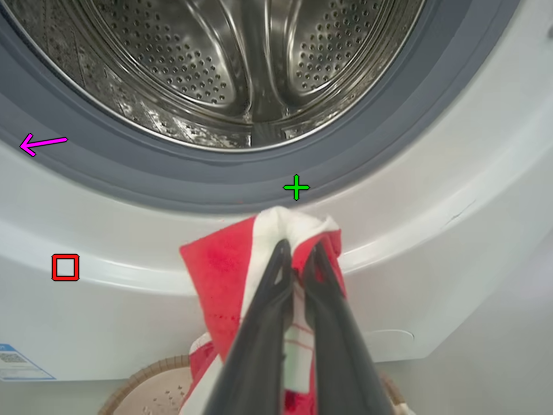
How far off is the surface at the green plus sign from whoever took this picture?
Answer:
Approx. 19.6 cm.
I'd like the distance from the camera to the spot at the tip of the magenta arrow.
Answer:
Approx. 16.6 cm.
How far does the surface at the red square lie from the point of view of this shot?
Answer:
Approx. 22.1 cm.
